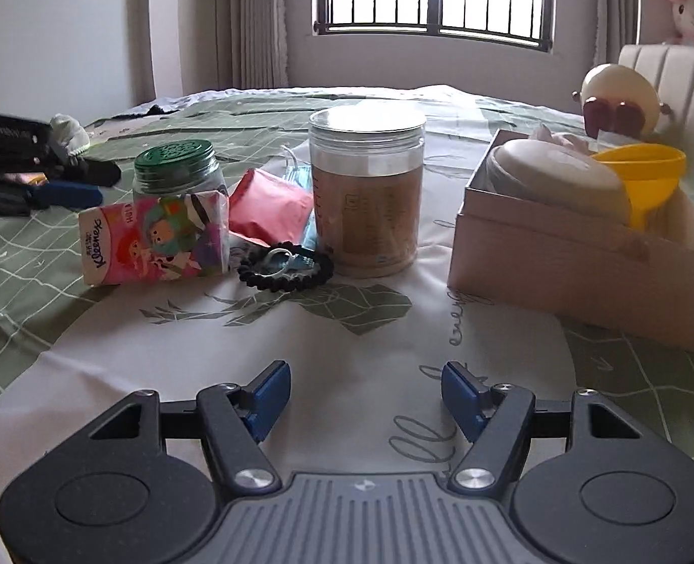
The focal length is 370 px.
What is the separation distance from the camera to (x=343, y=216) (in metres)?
0.23

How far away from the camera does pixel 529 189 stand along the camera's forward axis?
0.614ft

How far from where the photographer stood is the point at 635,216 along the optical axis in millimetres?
222

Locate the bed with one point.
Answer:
(662, 383)

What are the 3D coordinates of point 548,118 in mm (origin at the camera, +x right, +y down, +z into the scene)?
(524, -430, 813)

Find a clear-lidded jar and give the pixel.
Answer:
[367,192]

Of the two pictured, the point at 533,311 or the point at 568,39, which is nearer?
the point at 533,311

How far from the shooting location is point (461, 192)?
35.2 cm

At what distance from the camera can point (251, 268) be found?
239mm

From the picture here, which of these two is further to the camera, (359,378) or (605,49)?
(605,49)

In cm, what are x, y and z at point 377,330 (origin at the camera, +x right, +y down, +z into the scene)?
(1.6, 2.6, 19.7)

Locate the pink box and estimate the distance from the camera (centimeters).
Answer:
(591,267), 17.8 centimeters

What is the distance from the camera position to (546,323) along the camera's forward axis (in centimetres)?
19.5

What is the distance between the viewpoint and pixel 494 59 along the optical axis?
5.558 feet

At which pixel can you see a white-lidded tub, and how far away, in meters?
(556, 177), 0.183 meters

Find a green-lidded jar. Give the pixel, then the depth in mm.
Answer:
[176, 169], 237 mm

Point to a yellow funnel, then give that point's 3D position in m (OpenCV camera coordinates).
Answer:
(646, 167), at (0.210, -0.081, 0.192)

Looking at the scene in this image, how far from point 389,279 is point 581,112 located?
2.14 meters

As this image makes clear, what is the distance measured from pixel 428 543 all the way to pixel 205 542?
0.03 meters

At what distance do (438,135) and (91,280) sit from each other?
0.53 m

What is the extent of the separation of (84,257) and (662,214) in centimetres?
43.4

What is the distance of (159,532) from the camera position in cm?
4.2

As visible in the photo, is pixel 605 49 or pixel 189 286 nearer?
pixel 189 286
